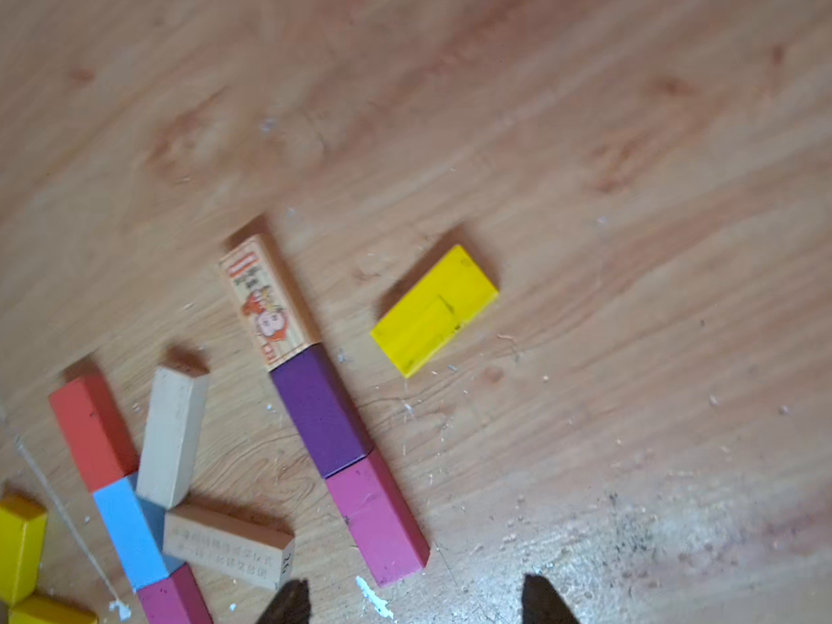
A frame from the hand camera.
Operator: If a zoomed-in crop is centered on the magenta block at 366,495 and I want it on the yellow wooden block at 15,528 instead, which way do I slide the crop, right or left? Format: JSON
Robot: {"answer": "left"}
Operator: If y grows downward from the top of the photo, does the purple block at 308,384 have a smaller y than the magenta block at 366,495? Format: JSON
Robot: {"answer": "yes"}
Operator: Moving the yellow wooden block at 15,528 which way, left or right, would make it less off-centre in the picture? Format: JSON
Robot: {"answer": "right"}
